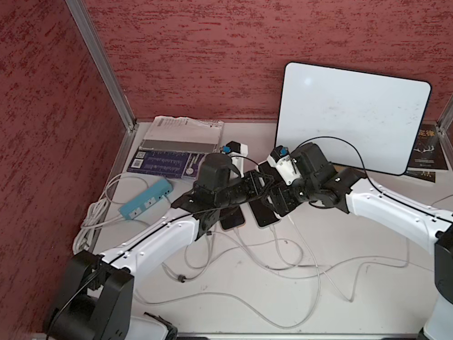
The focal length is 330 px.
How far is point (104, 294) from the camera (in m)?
0.427
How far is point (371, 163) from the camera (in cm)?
100.9
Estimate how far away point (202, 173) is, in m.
0.655
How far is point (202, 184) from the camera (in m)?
0.664
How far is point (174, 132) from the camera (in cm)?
117.3
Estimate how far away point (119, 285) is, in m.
0.428
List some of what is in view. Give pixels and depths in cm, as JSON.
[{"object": "white USB-C charging cable", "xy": [320, 284], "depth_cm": 81.5}, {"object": "phone in pale green case", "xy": [268, 216], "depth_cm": 82.2}, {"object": "phone in salmon pink case", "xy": [229, 222], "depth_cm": 96.4}, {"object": "white lightning charging cable", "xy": [351, 297], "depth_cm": 84.6}, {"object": "white board with black frame", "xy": [370, 122], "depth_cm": 97.0}, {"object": "dark blue booklet", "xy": [162, 164], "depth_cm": 107.6}]
